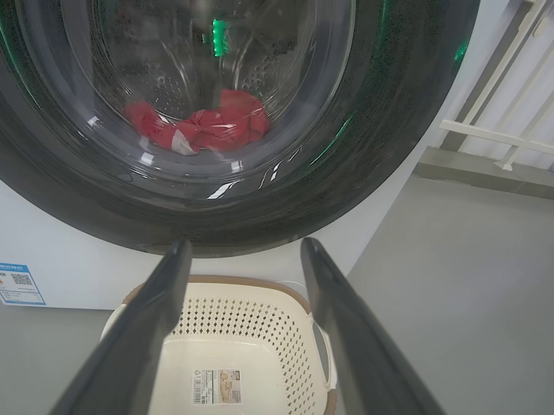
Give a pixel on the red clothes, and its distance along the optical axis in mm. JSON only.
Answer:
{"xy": [200, 123], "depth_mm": 372}

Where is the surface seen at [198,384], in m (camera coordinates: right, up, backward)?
(-0.122, -0.277, -0.412)

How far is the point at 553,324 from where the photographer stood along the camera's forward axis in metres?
0.85

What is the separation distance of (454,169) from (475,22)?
119.2 centimetres

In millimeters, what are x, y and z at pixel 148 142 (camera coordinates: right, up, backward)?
(-166, 84, -350)

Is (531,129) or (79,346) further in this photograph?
(531,129)

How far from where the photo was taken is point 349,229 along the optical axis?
40.7cm

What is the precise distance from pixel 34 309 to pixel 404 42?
0.63 meters

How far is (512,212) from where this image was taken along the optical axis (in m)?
1.36

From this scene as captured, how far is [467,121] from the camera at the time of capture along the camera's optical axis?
50.49 inches

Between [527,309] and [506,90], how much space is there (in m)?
0.88

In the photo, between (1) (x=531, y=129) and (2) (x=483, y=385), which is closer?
(2) (x=483, y=385)

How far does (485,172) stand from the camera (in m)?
1.29

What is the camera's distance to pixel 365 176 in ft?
1.11

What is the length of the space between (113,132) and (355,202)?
0.31m

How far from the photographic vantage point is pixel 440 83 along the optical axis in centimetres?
27.7

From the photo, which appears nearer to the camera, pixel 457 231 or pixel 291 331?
pixel 291 331

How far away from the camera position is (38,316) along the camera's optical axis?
405 millimetres
